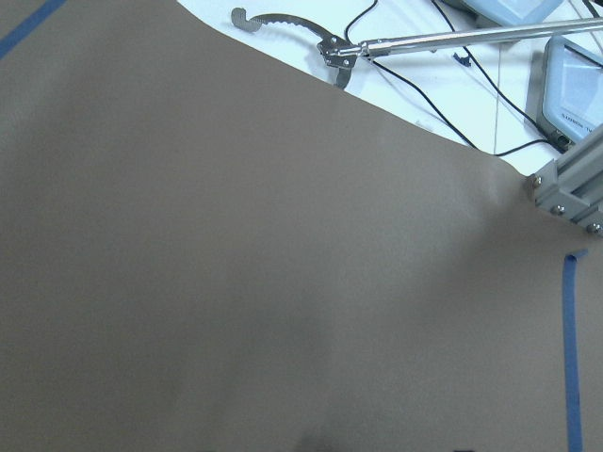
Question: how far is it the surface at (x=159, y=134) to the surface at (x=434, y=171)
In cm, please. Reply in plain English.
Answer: Best guess: 19.5 centimetres.

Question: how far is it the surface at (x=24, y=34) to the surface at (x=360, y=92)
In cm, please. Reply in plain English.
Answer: Best guess: 33.5 centimetres.

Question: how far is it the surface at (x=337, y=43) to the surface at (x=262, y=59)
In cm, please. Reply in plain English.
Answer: Best guess: 20.3 centimetres.

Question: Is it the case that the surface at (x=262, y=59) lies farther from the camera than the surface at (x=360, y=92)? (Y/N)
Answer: N

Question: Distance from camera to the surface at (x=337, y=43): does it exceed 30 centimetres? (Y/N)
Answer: Y

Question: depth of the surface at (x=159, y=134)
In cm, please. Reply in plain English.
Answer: It's roughly 26.9 centimetres from the lens.

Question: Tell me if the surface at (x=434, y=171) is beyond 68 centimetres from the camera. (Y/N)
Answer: N

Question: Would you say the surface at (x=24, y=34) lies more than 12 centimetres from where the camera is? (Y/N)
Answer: Y

